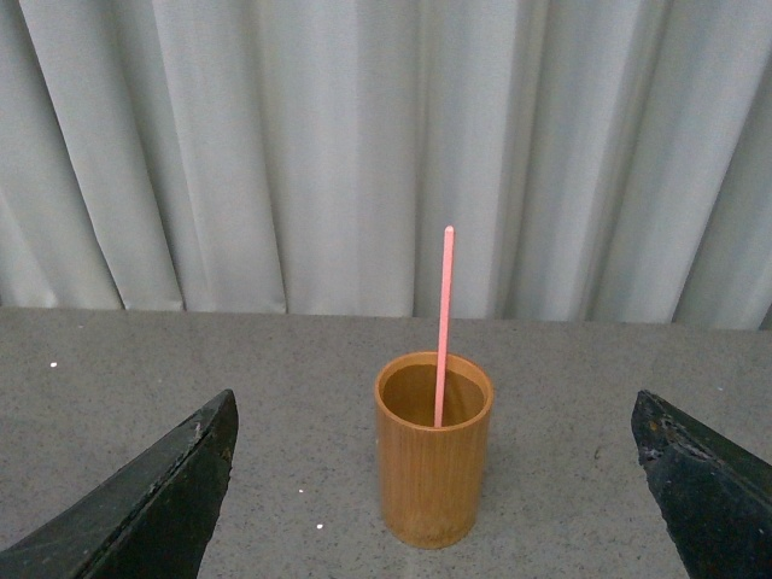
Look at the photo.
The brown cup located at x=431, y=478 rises 127 mm from the table.
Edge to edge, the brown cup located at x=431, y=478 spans 75 mm.
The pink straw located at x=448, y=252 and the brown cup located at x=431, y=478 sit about 159 mm from each other.
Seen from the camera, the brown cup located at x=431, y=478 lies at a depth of 324 mm.
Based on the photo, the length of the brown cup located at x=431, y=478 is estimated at 149 mm.
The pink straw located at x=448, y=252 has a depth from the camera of 355 mm.
